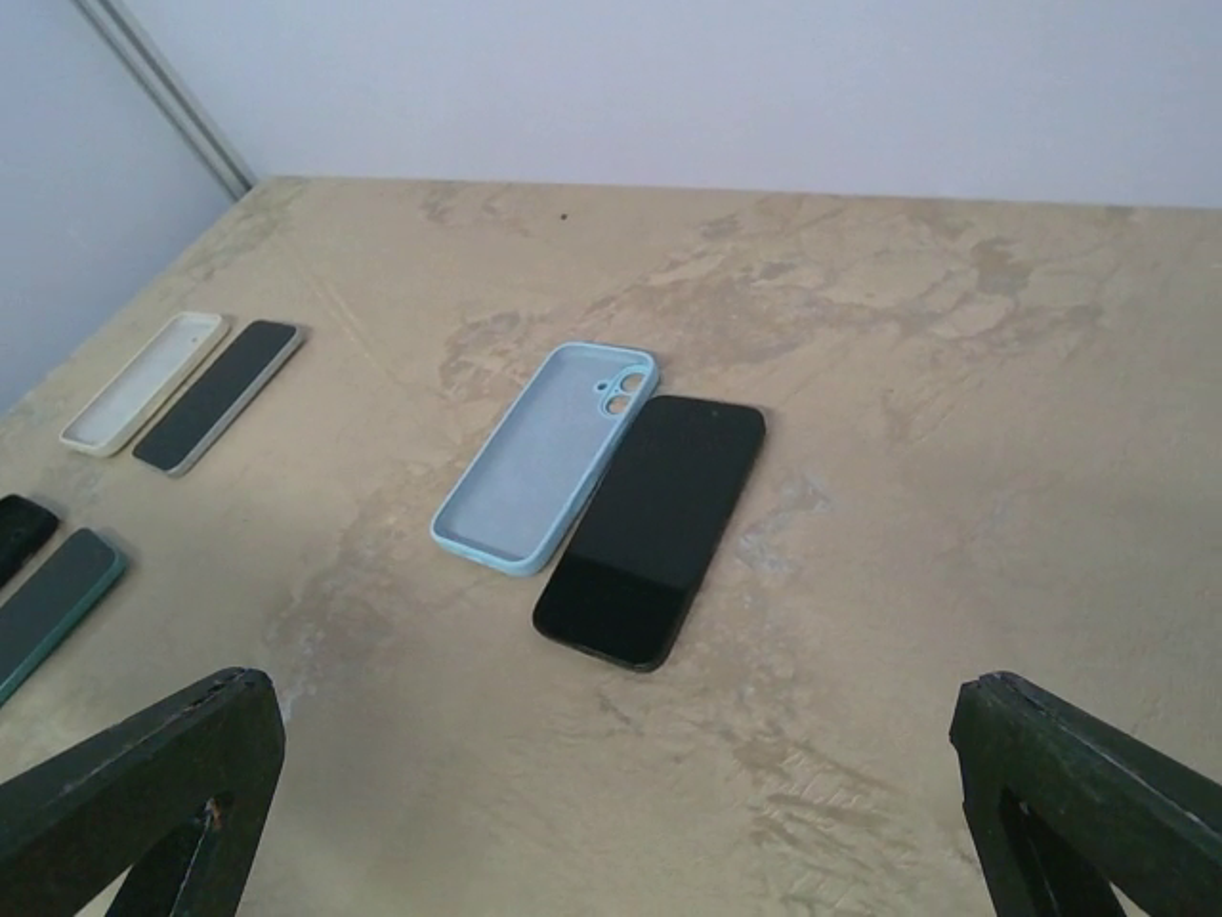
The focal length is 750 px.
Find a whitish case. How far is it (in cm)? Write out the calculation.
Location: (144, 381)
Edges: (78, 451), (216, 313)
Apparent size = sqrt((216 - 78)**2 + (451 - 313)**2) = 195 px
Physical size ~ 15.7 cm
Distance from the camera = focal length * physical size / apparent size = 750 * 15.7 / 195 = 60.4 cm
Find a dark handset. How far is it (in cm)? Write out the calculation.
Location: (218, 394)
Edges: (153, 467), (287, 323)
Apparent size = sqrt((287 - 153)**2 + (467 - 323)**2) = 197 px
Physical size ~ 14.7 cm
Distance from the camera = focal length * physical size / apparent size = 750 * 14.7 / 197 = 56.0 cm
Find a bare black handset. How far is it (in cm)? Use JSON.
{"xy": [653, 530], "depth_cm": 36.2}
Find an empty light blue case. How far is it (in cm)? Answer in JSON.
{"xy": [548, 455], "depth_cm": 42.0}
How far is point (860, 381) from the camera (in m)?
0.388
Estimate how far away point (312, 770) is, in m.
0.350
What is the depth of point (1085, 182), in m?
0.405
